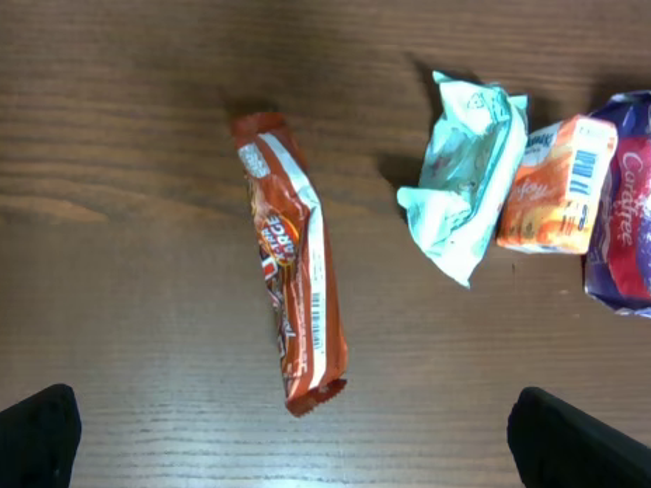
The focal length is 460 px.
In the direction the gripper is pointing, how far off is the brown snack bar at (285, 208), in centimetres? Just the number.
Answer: 17.0
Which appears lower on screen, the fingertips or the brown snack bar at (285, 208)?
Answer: the fingertips
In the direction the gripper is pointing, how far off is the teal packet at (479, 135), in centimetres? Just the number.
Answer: 19.1
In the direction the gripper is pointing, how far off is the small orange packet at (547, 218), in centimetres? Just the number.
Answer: 16.1
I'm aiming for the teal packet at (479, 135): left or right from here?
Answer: right
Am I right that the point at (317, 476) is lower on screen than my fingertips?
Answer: yes
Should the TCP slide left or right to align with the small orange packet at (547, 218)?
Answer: right
